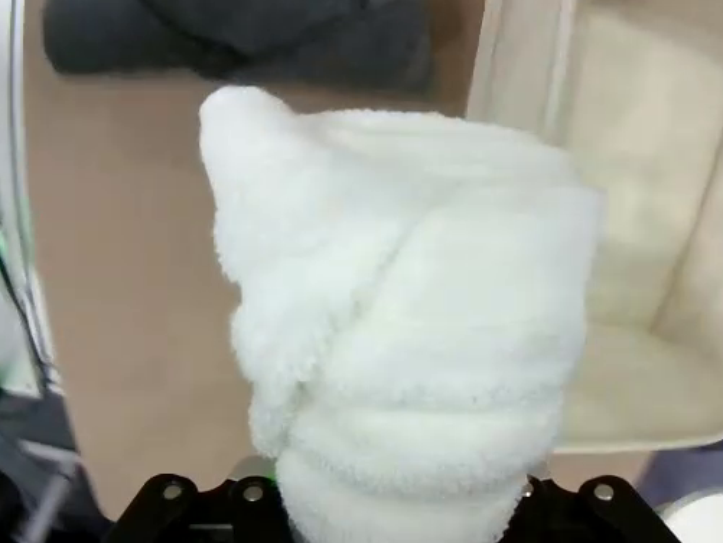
**Checking: how far is the spot at pixel <20, 192> from my camera right now?**
49.1cm

**What's the camera-distance offset of the spot at pixel <116, 269> beyond the spot at pixel <233, 504>?**
27.1cm

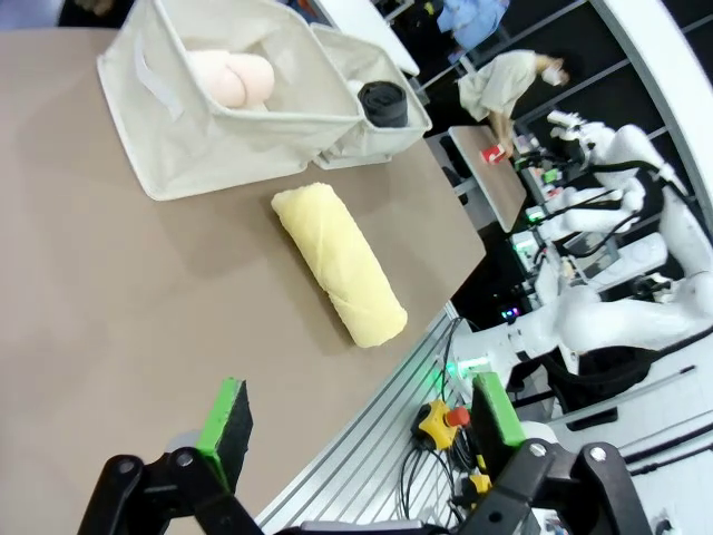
**Checking: how far is the spot at pixel <322, 519> from my camera right now?**
53.1cm

**What's the camera-distance offset of the spot at pixel <154, 349> beyond the spot at pixel <220, 447>?**
21.8cm

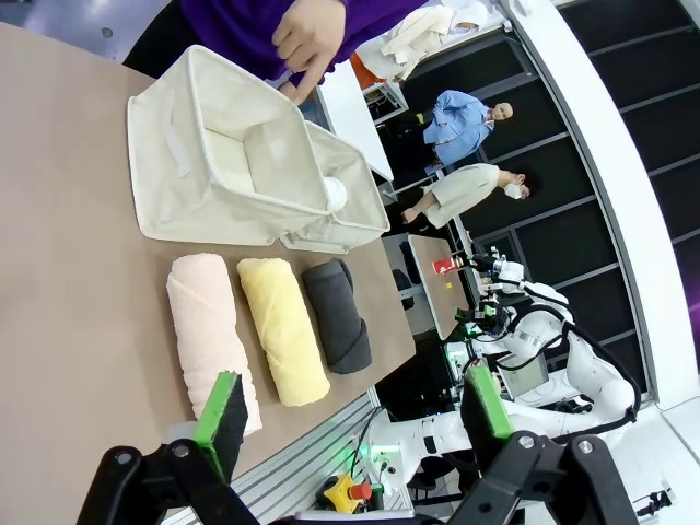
**Checking: how far is the spot at pixel <381, 487> from my camera right now?**
89.7cm

**What's the camera-distance offset of the spot at pixel <410, 248> beyond the spot at pixel <178, 382>?**
170.4cm

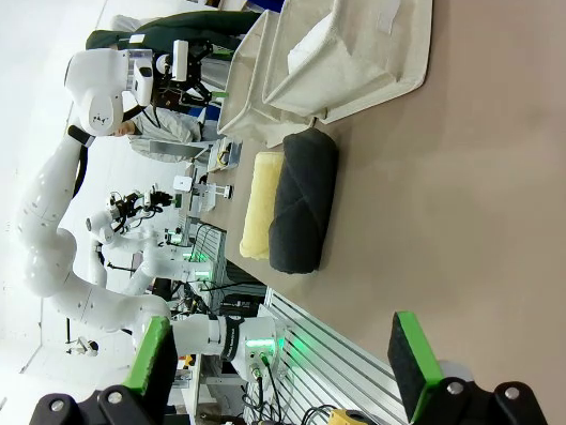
**Checking: how far is the spot at pixel <18, 375> from my camera right now?**
354.2cm

**What's the camera-distance offset of the spot at pixel <198, 259> beyond the spot at pixel <434, 237>?**
216.8cm

